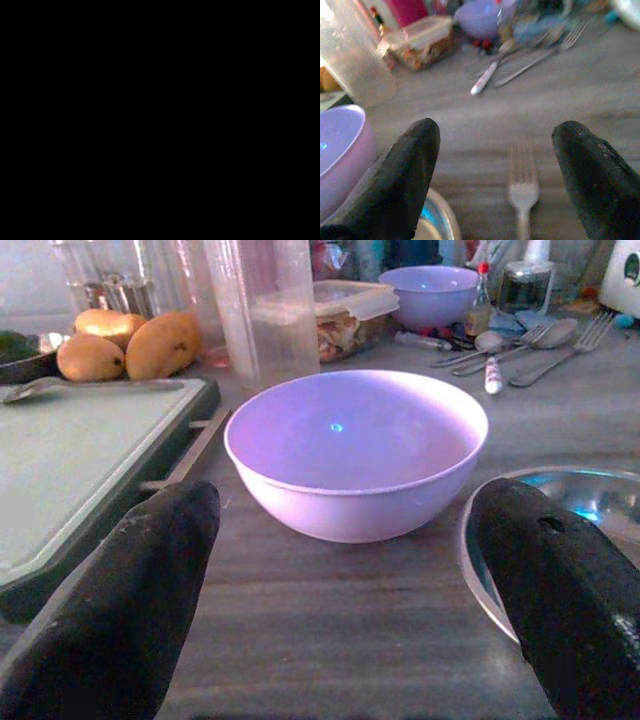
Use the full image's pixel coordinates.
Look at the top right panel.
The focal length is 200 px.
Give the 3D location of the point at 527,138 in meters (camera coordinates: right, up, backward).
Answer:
(0.048, -0.021, -0.200)

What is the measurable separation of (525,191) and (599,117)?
4.18 inches

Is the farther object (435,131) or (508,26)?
(508,26)

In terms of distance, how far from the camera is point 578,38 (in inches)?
12.63

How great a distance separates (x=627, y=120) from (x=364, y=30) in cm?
36.7

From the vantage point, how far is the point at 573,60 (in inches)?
11.10

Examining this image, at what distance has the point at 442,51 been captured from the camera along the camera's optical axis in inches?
16.77

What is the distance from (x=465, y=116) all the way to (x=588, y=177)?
192 millimetres

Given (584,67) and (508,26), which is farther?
(508,26)

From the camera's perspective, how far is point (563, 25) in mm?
356

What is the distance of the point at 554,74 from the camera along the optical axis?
0.884 ft

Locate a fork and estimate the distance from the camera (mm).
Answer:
(522, 192), 159 mm

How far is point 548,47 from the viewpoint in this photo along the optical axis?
324 mm

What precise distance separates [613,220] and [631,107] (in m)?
0.18

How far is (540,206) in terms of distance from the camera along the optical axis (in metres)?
0.15

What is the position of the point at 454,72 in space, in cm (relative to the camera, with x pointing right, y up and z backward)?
(-4.4, 7.9, -35.4)

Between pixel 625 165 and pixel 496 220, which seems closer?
pixel 625 165

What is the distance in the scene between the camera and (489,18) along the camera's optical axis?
38.9 centimetres
